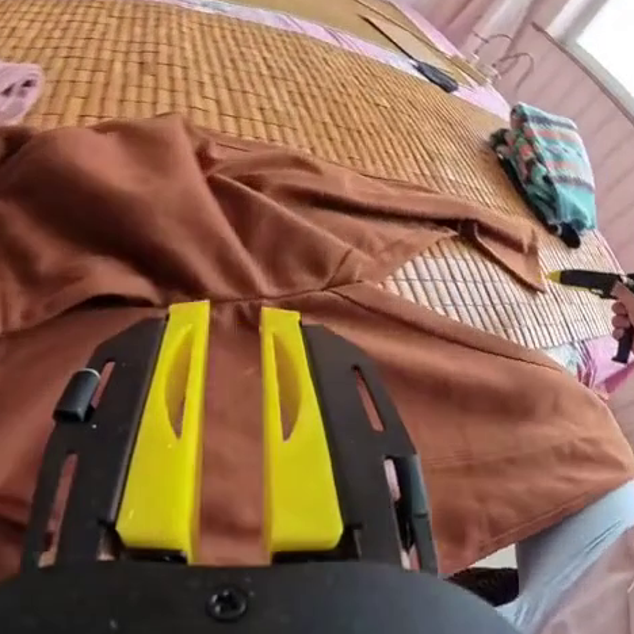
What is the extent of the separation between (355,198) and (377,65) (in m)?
0.658

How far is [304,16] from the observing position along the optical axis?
35.11 inches

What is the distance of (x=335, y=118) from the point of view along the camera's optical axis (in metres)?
0.628

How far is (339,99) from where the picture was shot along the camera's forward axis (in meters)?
0.677

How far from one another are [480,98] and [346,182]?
3.635 feet

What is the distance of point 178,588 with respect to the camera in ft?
0.151

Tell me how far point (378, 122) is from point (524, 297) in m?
0.426

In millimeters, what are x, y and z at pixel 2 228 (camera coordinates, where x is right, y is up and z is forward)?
(-264, 76, 244)

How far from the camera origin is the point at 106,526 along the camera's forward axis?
56mm

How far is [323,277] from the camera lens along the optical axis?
1.244ft

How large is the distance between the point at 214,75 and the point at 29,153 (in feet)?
1.312

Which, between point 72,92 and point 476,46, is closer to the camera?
point 72,92

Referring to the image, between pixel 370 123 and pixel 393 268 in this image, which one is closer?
pixel 393 268

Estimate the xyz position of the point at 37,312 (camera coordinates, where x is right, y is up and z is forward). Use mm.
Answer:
(-215, 2, 242)

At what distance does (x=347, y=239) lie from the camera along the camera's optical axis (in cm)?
46.3

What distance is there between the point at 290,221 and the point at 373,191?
210 millimetres

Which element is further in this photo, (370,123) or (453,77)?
(453,77)

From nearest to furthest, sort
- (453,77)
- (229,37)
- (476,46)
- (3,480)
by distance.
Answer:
(3,480) < (229,37) < (453,77) < (476,46)

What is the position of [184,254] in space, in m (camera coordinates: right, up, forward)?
(-0.109, 0.053, 0.301)

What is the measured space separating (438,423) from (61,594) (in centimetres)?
40.5

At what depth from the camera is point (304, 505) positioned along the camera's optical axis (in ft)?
0.224

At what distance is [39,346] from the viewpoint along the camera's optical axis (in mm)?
239

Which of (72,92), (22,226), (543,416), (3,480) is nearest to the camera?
(3,480)
